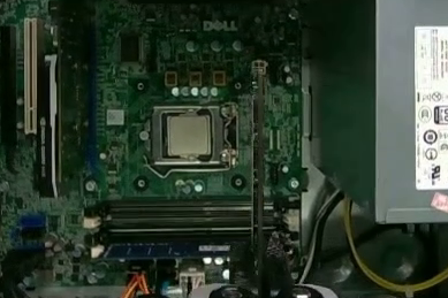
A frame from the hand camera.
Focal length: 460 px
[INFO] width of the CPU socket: 2.6 inches.
